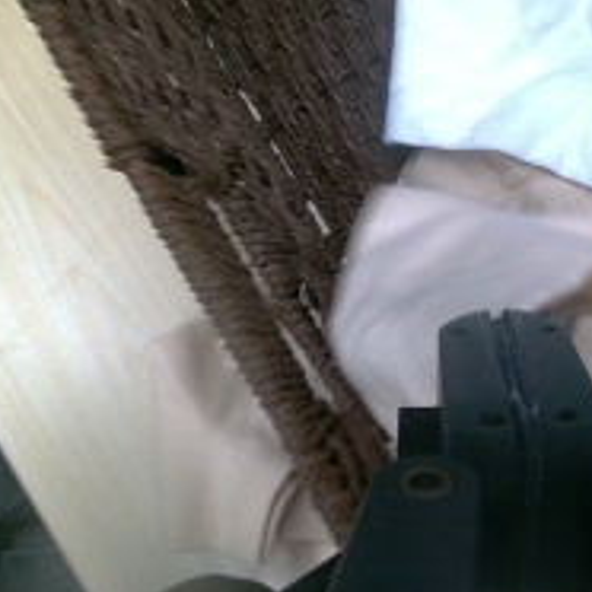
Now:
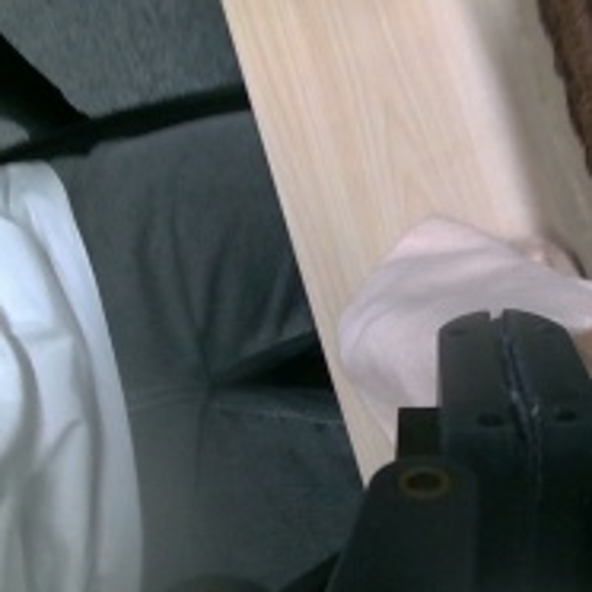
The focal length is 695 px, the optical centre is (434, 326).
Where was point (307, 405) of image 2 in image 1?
hidden
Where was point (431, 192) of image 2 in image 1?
[104, 277]
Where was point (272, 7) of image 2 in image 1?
out of view
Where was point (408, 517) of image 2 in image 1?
on the gripper
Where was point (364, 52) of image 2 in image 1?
out of view
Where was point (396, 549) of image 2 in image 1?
on the gripper
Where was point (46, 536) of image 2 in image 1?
out of view
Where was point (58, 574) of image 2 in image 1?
out of view
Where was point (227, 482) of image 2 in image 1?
out of view
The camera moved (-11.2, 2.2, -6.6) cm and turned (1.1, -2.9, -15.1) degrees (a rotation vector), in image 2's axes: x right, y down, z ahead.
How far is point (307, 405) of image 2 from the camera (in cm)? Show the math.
In image 1: hidden, so can't triangulate
Estimated depth: about 50.8 cm
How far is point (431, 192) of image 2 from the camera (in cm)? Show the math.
In image 1: (104, 277)
Lens distortion: small
With the camera's turn undone = (104, 277) rotated by (-1.1, 2.9, 15.1) degrees = (168, 213)
Parallax in x = 168 - 431 = -263 px
Pixels from centre = 168 - 434 = -266 px
Depth = (focal length * move right - pixels from centre * move ahead) / parallax = (695 * (-11.2) - (-266) * (-6.6)) / (-263) = (-7784 - 1755.6) / (-263) = -9539.6 / (-263) = 36.3 cm
